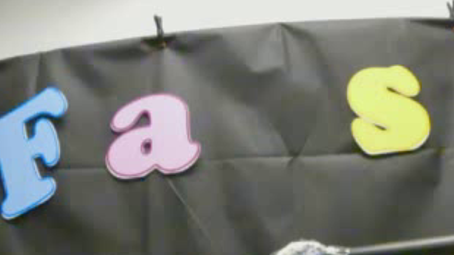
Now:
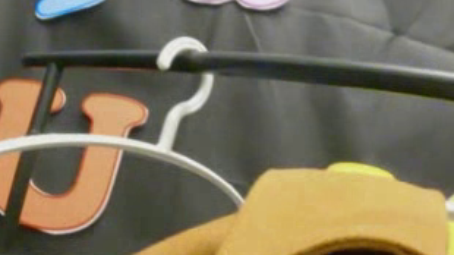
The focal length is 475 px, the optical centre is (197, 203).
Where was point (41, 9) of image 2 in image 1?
[5, 211]
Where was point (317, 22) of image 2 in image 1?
[226, 168]
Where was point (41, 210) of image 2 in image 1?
out of view
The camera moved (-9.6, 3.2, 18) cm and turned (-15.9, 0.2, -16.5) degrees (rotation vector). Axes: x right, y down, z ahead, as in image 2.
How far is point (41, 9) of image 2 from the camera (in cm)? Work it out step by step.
In image 1: (5, 211)
Lens distortion: too large to triangulate
Depth ≈ 84.1 cm
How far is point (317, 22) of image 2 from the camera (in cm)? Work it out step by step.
In image 1: (226, 168)
Lens distortion: too large to triangulate
Depth ≈ 77.1 cm
